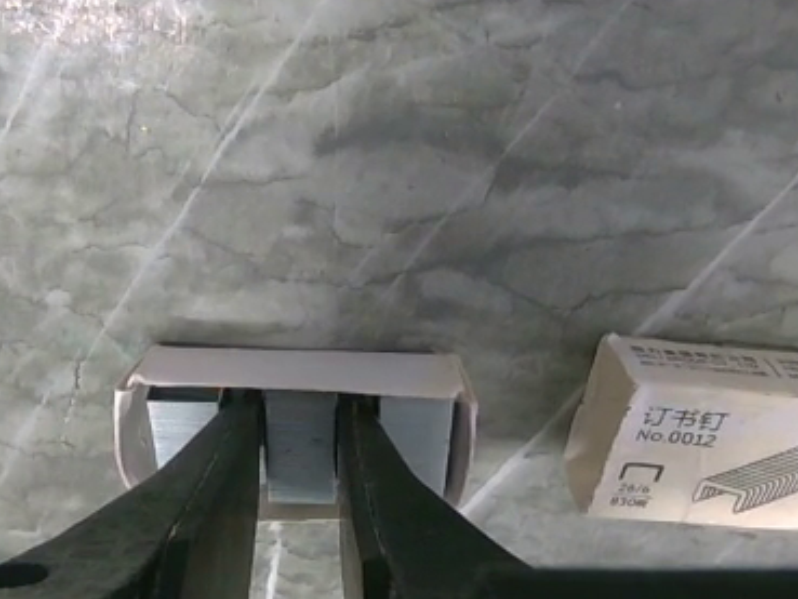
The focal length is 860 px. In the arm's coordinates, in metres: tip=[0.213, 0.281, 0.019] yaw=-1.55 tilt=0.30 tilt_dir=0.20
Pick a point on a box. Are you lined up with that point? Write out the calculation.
Box: at (688, 433)
Spot straight below the gripper: (296, 414)
Offset right in the picture: about 0.065 m
Offset up in the picture: about 0.005 m, after correcting for the viewing angle (in raw pixels, the point is below the landing spot)
Picture right, in the arm's axes = (cos(yaw), sin(yaw)) = (cos(-1.55), sin(-1.55)) = (0.021, -1.000)
Picture up, in the arm's axes = (-sin(yaw), cos(yaw)) = (1.000, 0.021)
Move = offset right * picture right + offset up * picture up = 0.065 * (0.021, -1.000) + 0.005 * (1.000, 0.021) = (0.006, -0.065) m
New position = tip + move = (0.213, 0.281) + (0.006, -0.065) = (0.219, 0.216) m
Distance to move = sqrt(0.006^2 + (-0.065)^2) = 0.065 m
Lined up (within 0.02 m)? 0.065 >= 0.02, so no
